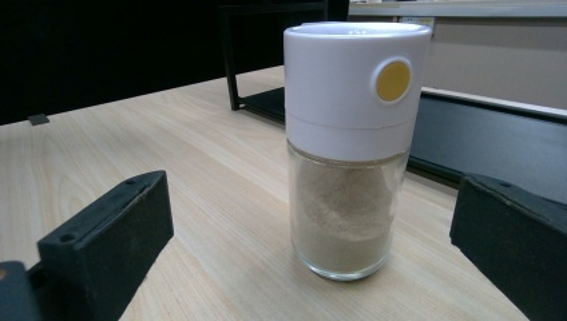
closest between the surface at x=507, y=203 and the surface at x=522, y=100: The surface at x=507, y=203
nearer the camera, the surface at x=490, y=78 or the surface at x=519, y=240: The surface at x=519, y=240
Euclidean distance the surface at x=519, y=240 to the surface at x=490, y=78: 1.62 m
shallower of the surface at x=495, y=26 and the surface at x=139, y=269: The surface at x=139, y=269
